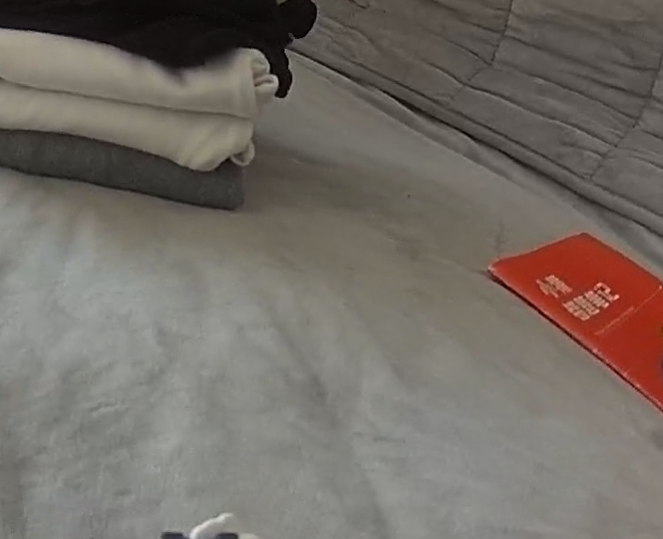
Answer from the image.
(1) Need depth of the spot at [324, 263] from the camera. Answer in millimetres. Tell me briefly.
Solution: Roughly 360 mm from the viewpoint.
(2) Seen from the camera, which is farther off, the spot at [62, 493] or the spot at [178, 154]? Tell me briefly.
Solution: The spot at [178, 154] is the farther one.
(3) Given the spot at [440, 426] and the spot at [597, 36], return the one closer to the camera. Tell me briefly.
Solution: The spot at [440, 426], by the look of it.
(4) Tell me the distance from the camera to the spot at [456, 10]. Answer in millimetres. Tell me briefly.
Solution: I'd say 658 mm.
(5) Camera distance of the spot at [621, 442] (millimetres)? Tell me briefly.
Solution: Depth: 295 mm.
